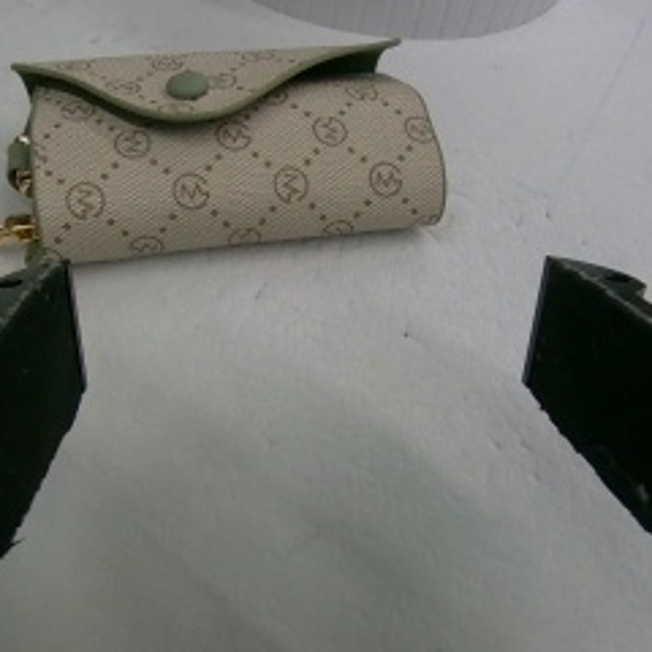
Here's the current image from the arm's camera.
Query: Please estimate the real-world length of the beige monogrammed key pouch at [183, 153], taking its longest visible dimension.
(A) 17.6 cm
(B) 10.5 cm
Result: (B)
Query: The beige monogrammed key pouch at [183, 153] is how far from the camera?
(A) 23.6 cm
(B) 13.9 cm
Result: (B)
